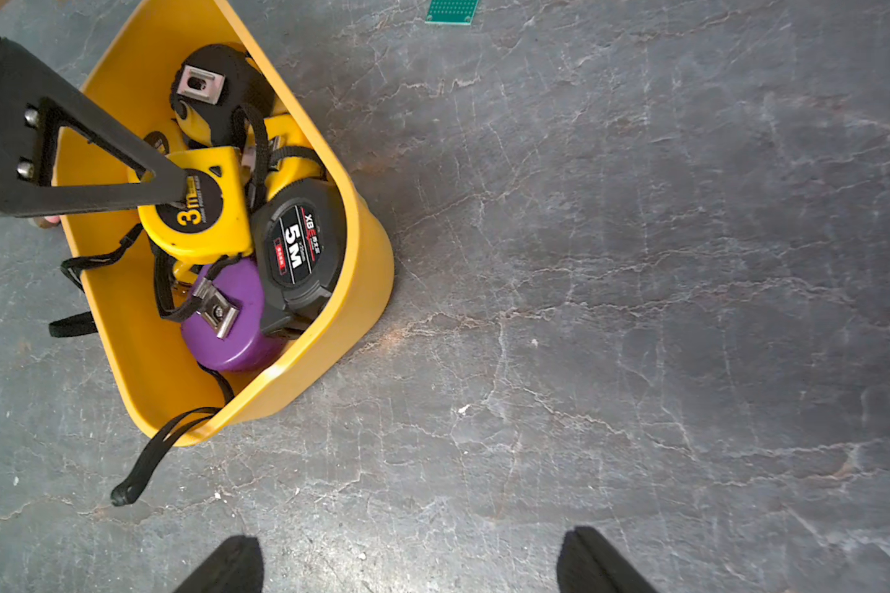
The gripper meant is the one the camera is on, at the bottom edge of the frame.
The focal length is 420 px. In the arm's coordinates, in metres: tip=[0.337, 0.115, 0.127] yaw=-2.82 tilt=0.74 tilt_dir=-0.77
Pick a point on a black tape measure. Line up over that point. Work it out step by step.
Black tape measure: at (301, 224)
Going straight down, the gripper lands at: (505, 485)
Gap right in the image ≈ -0.095 m
Gap up in the image ≈ 0.122 m
Image right, in the arm's axes = (cos(yaw), sin(yaw)) = (cos(-2.82), sin(-2.82)) = (-0.949, -0.316)
Image up, in the arm's axes = (-sin(yaw), cos(yaw)) = (0.316, -0.949)
Move = gap right × image right + gap up × image up = -0.095 × (-0.949, -0.316) + 0.122 × (0.316, -0.949) = (0.129, -0.086) m
Target = tip + move = (0.337, 0.115) + (0.129, -0.086) = (0.466, 0.029) m
Distance to move = √(0.129² + (-0.086)²) = 0.155 m
Lined up before the move (within 0.02 m)? 0.155 ≥ 0.02, so no
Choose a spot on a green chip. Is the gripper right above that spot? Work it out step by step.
Green chip: at (462, 5)
Going straight down, the gripper lands at: (505, 485)
Gap right in the image ≈ -0.016 m
Gap up in the image ≈ 0.251 m
Image right, in the arm's axes = (cos(yaw), sin(yaw)) = (cos(-2.82), sin(-2.82)) = (-0.949, -0.316)
Image up, in the arm's axes = (-sin(yaw), cos(yaw)) = (0.316, -0.949)
Move = gap right × image right + gap up × image up = -0.016 × (-0.949, -0.316) + 0.251 × (0.316, -0.949) = (0.095, -0.233) m
Target = tip + move = (0.337, 0.115) + (0.095, -0.233) = (0.432, -0.118) m
Distance to move = √(0.095² + (-0.233)²) = 0.252 m
Lined up (within 0.02 m)? 0.252 ≥ 0.02, so no
